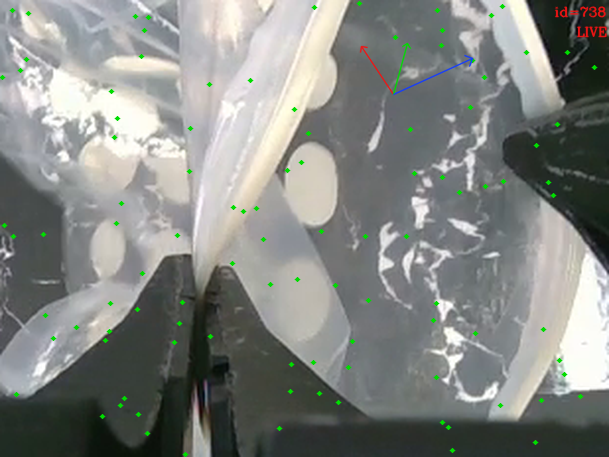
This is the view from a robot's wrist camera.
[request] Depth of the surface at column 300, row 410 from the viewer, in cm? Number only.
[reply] 8.6
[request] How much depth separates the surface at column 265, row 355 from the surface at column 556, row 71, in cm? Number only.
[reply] 22.7
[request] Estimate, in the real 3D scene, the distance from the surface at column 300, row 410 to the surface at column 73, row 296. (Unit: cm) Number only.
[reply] 31.7
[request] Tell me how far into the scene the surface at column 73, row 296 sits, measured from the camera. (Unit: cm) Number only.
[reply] 38.1
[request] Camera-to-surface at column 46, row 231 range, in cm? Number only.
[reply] 38.0
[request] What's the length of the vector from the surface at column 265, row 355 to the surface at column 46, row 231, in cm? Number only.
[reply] 30.5
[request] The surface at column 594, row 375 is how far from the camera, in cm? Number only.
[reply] 34.6
